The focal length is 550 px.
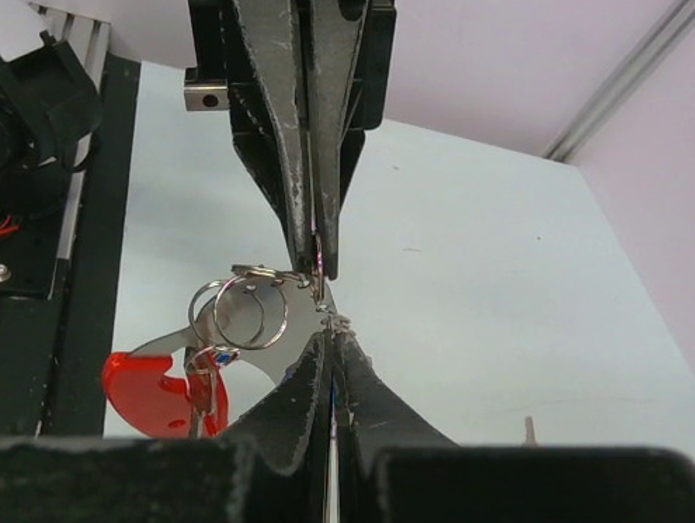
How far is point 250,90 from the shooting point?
195mm

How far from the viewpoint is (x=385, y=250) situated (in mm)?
614

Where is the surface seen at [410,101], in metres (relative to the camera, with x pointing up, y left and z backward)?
(0.237, -0.094, -0.830)

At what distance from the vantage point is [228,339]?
16.1 cm

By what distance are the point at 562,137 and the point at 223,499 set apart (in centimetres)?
98.9

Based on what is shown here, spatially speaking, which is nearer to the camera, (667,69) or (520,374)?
(520,374)

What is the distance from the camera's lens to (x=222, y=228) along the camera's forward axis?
54.4cm

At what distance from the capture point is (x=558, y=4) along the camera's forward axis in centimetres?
73.9

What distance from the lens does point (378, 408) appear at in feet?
0.30

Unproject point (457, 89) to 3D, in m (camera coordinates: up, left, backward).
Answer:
(0.254, -0.162, -0.824)

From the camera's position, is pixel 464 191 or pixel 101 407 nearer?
pixel 101 407

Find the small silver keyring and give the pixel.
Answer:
(254, 311)

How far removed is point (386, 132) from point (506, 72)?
0.691 ft

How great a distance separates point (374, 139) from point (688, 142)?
16.61 inches

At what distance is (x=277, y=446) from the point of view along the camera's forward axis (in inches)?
2.95

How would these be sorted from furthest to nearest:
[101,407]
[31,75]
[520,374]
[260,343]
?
1. [520,374]
2. [101,407]
3. [31,75]
4. [260,343]

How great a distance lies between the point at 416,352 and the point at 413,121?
44.2cm

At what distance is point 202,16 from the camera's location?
191 millimetres
